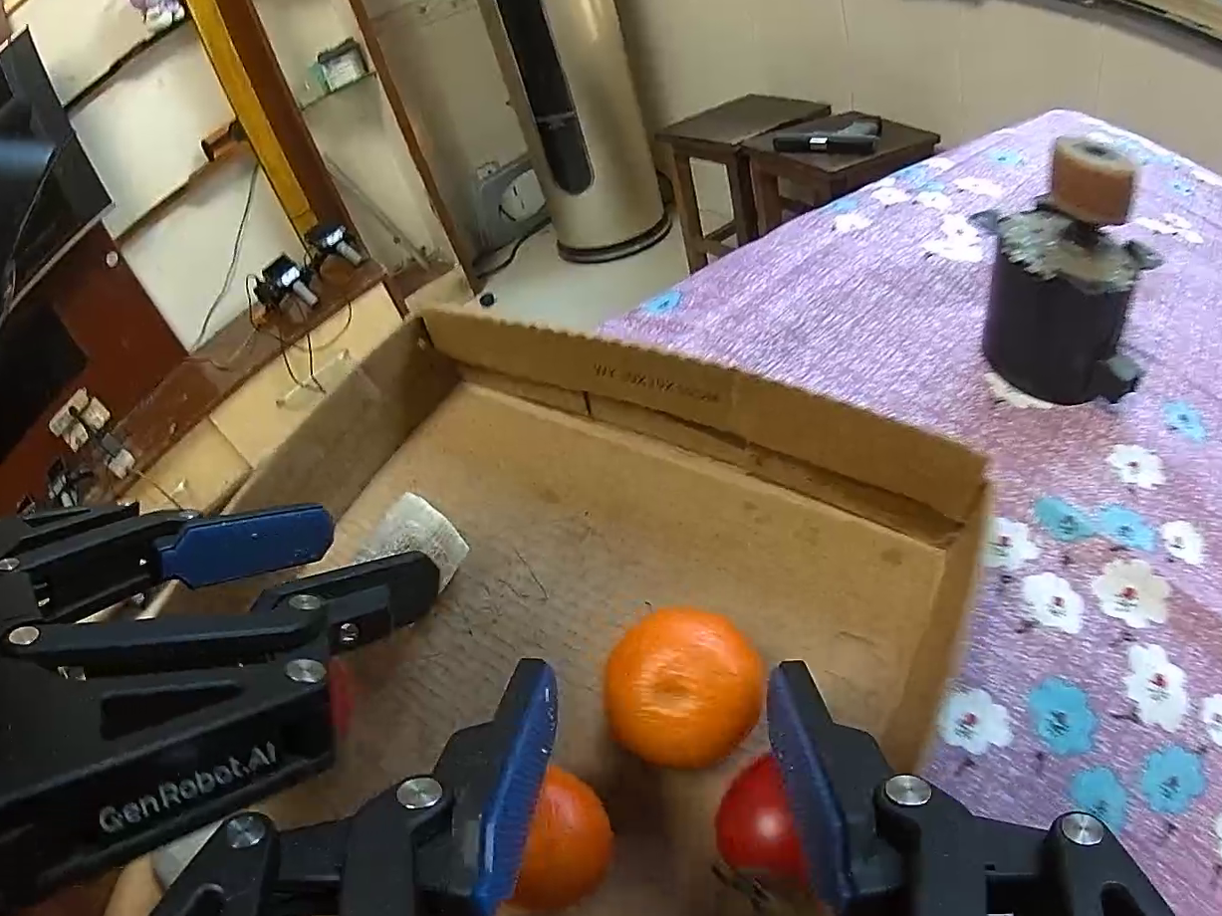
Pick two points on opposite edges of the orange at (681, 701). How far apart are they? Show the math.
Actual span ≈ 3.5 cm
Endpoints: (676, 766), (690, 609)
Apparent span = sqrt((690 - 676)^2 + (766 - 609)^2) = 158 px
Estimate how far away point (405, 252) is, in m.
1.717
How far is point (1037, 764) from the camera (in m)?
0.126
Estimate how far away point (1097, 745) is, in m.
0.123
